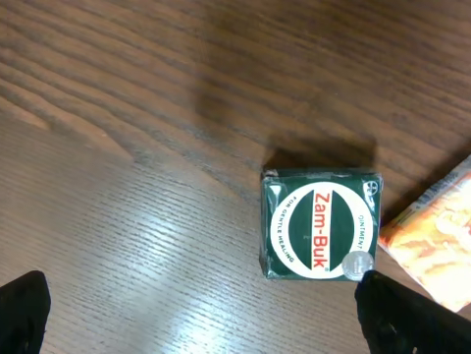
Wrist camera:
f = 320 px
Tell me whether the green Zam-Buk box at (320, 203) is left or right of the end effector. right
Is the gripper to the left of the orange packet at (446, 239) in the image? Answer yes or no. yes
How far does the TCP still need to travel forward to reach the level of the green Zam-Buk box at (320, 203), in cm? 7.8 centimeters
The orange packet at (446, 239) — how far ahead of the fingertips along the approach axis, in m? 0.064 meters
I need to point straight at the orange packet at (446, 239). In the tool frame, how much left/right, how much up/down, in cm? right: 13.1 centimeters and down: 3.0 centimeters
